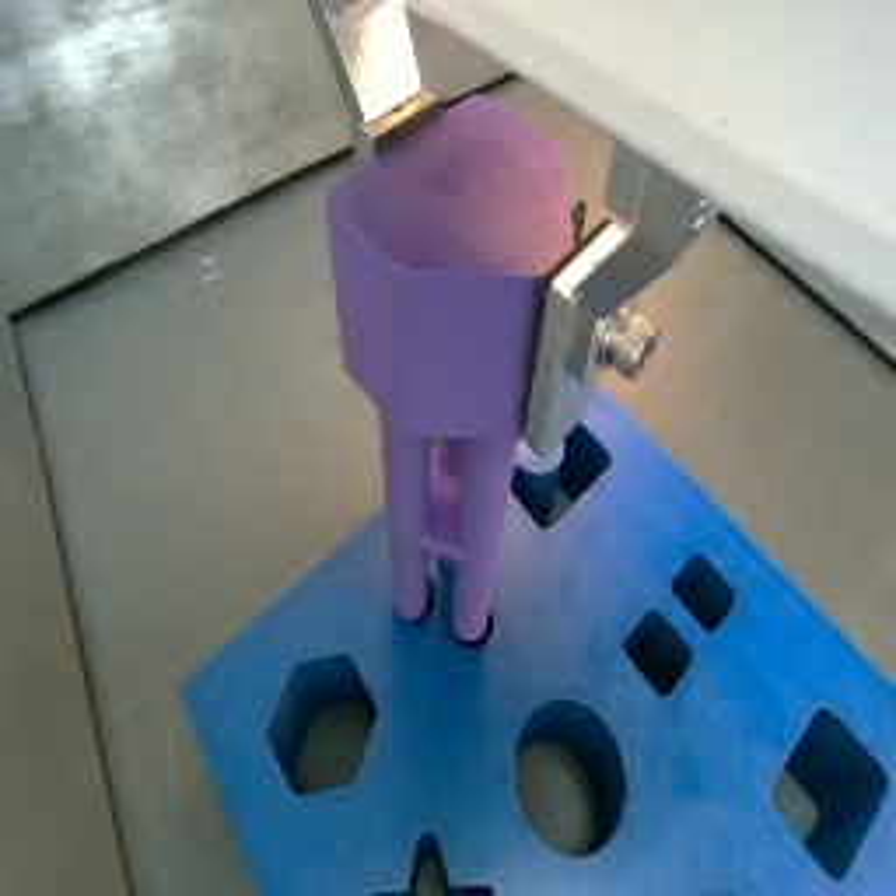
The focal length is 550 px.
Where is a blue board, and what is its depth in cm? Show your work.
Pixel: (642, 631)
Edge pixels: (229, 644), (848, 644)
Size in pixels = 848 - 229 = 619 px
Real size ≈ 26.2 cm
Distance from the camera = focal length · real size / size in pixels = 550 · 26.2 / 619 = 23.3 cm
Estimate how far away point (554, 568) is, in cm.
24.7
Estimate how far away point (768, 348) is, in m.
0.38
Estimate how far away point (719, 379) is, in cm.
36.4
